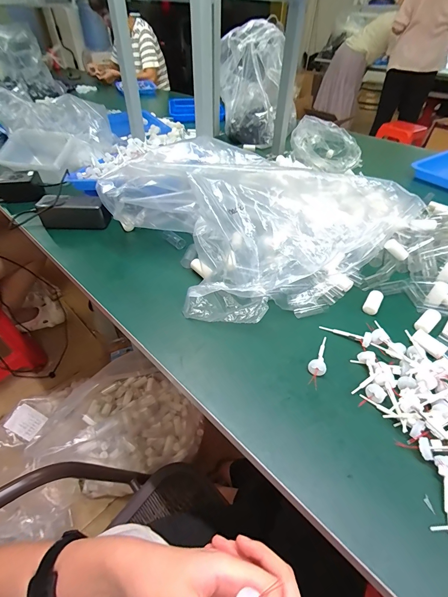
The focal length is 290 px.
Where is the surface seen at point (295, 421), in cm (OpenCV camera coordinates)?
(8.0, 13.7, 32.6)

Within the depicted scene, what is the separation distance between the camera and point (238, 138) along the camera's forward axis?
107.7cm

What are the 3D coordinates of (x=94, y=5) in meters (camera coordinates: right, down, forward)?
(-0.851, -1.926, 1.914)

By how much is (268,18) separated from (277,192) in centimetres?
93.0

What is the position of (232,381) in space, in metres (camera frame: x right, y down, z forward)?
(0.010, 0.103, 0.362)

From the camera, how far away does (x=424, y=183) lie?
0.851 meters

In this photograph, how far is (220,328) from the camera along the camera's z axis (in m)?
0.415

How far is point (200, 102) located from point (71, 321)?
1.078m

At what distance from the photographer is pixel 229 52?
1.016m

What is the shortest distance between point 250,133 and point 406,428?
105.2 centimetres

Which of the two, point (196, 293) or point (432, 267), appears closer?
point (196, 293)

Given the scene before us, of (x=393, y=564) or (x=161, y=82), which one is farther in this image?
(x=161, y=82)

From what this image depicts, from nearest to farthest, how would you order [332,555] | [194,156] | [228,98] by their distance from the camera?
1. [332,555]
2. [194,156]
3. [228,98]

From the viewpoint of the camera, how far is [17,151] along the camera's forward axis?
0.773 metres

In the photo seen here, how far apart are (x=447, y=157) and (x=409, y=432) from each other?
1.013 meters

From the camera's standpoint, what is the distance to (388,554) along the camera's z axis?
246 millimetres

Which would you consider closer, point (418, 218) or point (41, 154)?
point (418, 218)

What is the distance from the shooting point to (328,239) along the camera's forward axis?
0.414 metres

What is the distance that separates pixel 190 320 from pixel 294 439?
210 mm

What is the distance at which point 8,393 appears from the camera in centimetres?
109.5

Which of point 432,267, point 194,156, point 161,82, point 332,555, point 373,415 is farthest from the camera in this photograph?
point 161,82

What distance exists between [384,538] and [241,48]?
1336mm

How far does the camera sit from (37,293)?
1.432 meters
